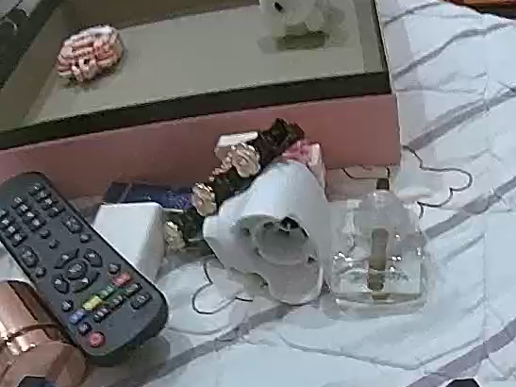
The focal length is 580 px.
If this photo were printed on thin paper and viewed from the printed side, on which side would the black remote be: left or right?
Left
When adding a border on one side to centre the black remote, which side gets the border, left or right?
Left
